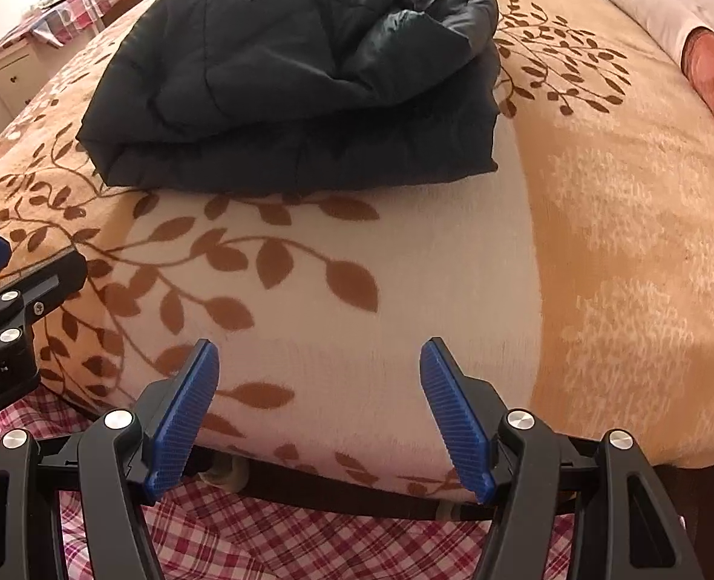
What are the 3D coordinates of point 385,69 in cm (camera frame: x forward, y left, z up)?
(16.2, -1.7, 10.9)

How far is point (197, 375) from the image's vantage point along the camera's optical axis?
3.88 inches

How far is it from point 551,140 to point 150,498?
0.323m

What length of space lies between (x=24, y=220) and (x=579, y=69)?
606 mm

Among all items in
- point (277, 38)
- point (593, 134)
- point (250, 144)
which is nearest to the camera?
point (277, 38)

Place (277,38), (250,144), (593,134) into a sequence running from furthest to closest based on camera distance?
(593,134) → (250,144) → (277,38)

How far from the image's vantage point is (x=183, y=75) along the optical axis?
174mm

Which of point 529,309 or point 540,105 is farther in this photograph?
point 540,105

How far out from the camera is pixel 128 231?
8.92 inches

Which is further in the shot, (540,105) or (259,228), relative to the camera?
(540,105)

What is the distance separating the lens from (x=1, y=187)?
0.271 m

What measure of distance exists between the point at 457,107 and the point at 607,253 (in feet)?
0.453

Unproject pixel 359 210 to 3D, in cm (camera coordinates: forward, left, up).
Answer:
(22.8, -0.2, 5.0)

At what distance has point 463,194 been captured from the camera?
232mm

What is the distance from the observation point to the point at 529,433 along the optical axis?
0.074m

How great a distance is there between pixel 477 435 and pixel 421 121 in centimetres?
17.0

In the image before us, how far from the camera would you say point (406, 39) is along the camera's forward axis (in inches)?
6.07

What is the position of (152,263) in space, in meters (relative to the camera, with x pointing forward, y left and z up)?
(0.214, 0.131, 0.015)

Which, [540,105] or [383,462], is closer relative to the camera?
[383,462]

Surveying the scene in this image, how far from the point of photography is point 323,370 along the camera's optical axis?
0.619ft

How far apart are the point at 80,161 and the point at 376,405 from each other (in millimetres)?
351

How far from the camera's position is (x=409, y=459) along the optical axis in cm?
17.7
